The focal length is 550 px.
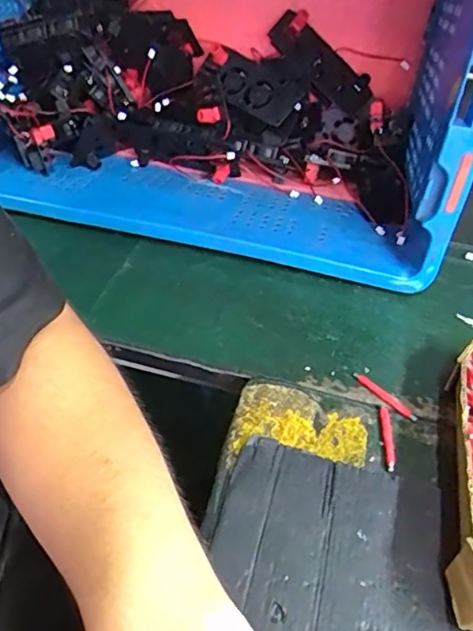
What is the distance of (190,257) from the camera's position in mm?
559

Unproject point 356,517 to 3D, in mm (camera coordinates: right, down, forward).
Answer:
(75, 126, 338)

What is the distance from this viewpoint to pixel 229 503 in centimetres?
33.7

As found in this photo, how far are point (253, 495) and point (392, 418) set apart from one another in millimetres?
131

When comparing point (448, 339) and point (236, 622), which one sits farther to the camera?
point (448, 339)

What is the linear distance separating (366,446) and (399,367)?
94 mm

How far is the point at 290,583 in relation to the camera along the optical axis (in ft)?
0.996

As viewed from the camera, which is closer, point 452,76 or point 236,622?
point 236,622

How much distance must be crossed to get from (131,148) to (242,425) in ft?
1.495

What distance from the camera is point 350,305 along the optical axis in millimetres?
522

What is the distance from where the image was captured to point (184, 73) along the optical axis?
69.9 centimetres

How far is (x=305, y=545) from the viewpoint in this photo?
0.320 m

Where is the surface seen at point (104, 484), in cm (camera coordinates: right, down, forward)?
(-5.8, 7.4, 23.6)

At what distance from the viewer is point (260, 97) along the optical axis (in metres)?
0.680

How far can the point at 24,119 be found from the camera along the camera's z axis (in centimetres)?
61.7

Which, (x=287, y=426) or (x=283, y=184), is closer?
(x=287, y=426)

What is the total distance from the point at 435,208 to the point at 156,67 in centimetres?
40.3

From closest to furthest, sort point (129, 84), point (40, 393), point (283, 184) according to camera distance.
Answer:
point (40, 393), point (283, 184), point (129, 84)

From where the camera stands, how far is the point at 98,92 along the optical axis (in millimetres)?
705

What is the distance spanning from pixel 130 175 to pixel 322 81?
26.8cm

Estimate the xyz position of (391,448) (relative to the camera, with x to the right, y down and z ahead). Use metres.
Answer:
(0.108, 0.093, 0.381)

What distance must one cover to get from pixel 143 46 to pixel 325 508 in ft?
1.969

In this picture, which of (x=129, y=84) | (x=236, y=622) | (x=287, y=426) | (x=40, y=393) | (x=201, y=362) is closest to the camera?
(x=236, y=622)
